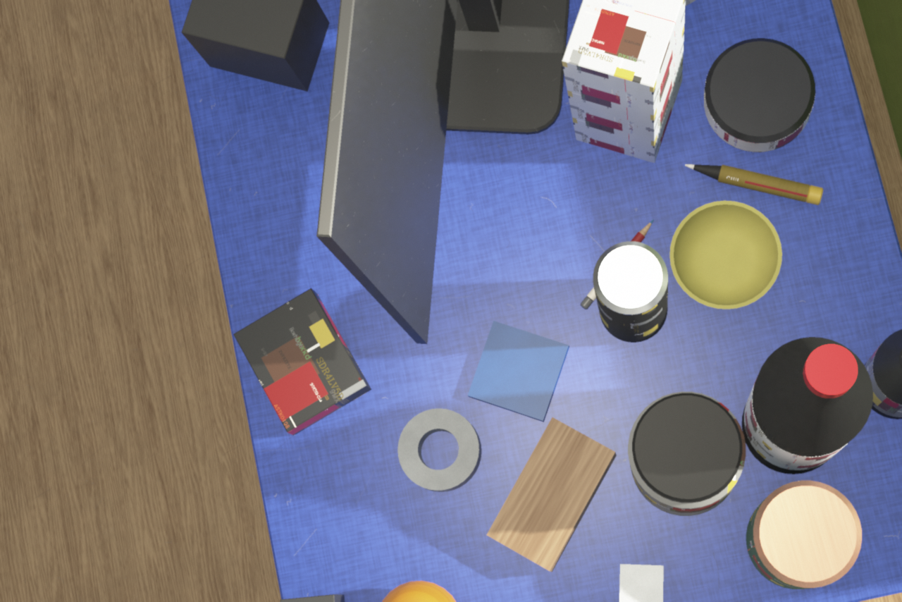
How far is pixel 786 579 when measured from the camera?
1.130m

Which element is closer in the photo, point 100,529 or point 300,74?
point 300,74

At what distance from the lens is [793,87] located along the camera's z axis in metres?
1.267

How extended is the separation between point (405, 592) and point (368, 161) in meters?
0.395

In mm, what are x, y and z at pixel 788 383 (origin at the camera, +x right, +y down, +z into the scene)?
(213, 52, 1034)

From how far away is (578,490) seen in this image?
4.055ft

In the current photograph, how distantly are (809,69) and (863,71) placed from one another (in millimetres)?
1022

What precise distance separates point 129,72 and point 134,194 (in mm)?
182

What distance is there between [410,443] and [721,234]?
0.293 meters

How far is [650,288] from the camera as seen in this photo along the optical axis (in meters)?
1.152

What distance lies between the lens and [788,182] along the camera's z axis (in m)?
1.276

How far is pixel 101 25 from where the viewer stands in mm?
2398

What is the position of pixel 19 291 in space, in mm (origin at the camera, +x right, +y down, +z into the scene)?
(-616, -14, 2339)

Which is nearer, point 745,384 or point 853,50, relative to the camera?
point 745,384

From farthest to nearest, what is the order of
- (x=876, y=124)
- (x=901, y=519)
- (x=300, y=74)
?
(x=876, y=124), (x=300, y=74), (x=901, y=519)

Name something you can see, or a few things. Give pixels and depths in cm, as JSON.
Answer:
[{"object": "bottle", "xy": [806, 404], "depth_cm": 102.3}, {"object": "tile", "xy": [519, 371], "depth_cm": 128.1}]

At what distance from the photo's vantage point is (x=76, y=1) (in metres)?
2.410

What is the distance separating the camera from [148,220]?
233.4cm
